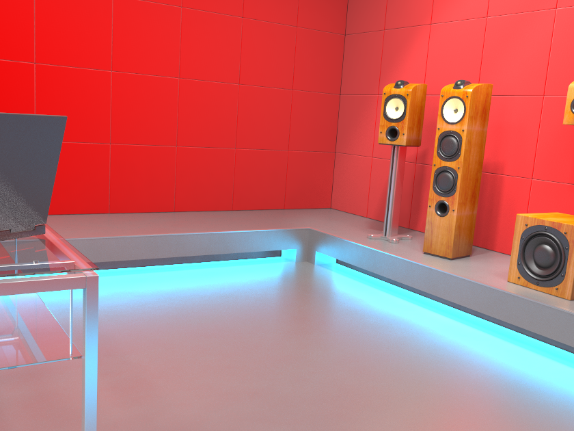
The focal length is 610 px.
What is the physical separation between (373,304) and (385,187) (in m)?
1.59

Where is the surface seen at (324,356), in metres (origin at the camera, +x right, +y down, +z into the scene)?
(0.17, 0.61, 2.64)

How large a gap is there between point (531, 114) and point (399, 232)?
48.3 inches

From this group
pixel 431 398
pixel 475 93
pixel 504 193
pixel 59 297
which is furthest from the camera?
pixel 504 193

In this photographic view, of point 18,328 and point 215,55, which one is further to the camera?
point 215,55

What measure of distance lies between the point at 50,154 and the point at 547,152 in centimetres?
311

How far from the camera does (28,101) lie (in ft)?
13.0

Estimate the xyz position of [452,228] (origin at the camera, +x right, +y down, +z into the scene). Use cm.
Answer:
(98, 8, 358)

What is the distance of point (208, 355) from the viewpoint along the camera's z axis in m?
2.55

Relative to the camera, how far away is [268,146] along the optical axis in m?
5.00

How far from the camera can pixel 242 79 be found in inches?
188

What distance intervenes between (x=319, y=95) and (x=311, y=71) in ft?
0.70

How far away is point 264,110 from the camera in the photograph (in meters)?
4.93

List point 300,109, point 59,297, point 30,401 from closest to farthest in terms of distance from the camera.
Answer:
point 30,401, point 59,297, point 300,109

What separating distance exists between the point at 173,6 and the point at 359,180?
200cm

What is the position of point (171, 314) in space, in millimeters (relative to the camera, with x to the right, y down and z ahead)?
(-581, 499, 3046)

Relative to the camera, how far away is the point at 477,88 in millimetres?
3491

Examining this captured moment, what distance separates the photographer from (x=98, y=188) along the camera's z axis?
14.1ft

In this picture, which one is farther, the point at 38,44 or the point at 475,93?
the point at 38,44

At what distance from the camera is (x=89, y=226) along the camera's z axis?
387cm

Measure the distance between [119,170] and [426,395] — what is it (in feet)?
9.44

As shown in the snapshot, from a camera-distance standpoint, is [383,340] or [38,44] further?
[38,44]

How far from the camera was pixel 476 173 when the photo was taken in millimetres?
3635
